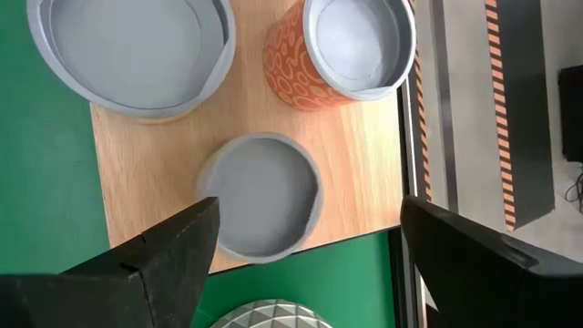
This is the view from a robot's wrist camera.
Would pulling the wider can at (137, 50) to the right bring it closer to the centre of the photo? Yes.
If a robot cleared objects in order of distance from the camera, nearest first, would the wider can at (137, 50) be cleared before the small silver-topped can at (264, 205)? Yes.
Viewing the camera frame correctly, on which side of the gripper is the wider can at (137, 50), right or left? Left.
